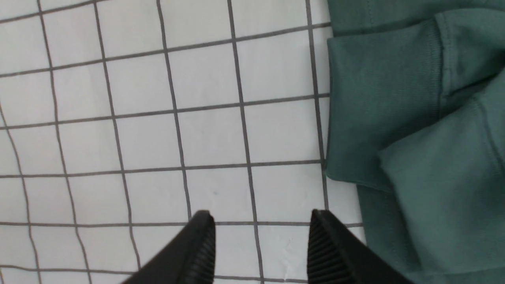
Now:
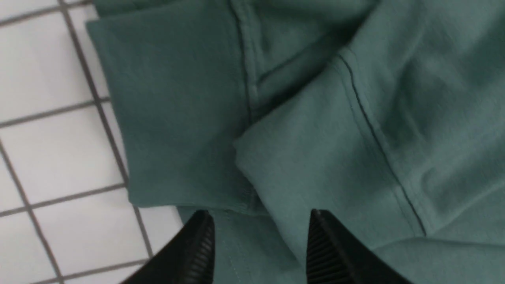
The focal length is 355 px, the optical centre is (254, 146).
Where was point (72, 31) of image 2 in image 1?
[311, 44]
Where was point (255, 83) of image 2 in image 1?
[446, 96]
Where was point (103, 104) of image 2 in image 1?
[320, 98]
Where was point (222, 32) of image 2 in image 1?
[427, 55]
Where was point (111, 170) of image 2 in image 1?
[313, 148]
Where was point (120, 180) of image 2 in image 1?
[318, 158]
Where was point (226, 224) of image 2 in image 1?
[394, 208]
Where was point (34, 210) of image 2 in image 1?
[252, 168]
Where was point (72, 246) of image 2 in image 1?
[270, 200]
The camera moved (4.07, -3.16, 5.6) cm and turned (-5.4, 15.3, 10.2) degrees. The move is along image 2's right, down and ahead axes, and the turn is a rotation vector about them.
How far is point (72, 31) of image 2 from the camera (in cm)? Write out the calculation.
Same point in image 1: (311, 44)
Lens distortion: small
Without the rotation = (311, 44) rotated by (5.4, -15.3, -10.2) degrees = (194, 6)
Parallax in x = 194 - 72 = 122 px
Pixels from centre = 194 - 254 = -60 px
Depth = (focal length * move right - pixels from centre * move ahead) / parallax = (355 * 4.07 - (-60) * 5.6) / 122 = (1444.85 - (-336)) / 122 = 1780.85 / 122 = 14.6 cm
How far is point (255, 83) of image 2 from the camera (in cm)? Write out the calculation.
Same point in image 1: (446, 96)
Lens distortion: small
Without the rotation = (446, 96) rotated by (5.4, -15.3, -10.2) degrees = (326, 45)
Parallax in x = 326 - 255 = 71 px
Pixels from centre = 326 - 254 = 72 px
Depth = (focal length * move right - pixels from centre * move ahead) / parallax = (355 * 4.07 - 72 * 5.6) / 71 = (1444.85 - 403.2) / 71 = 1041.65 / 71 = 14.7 cm
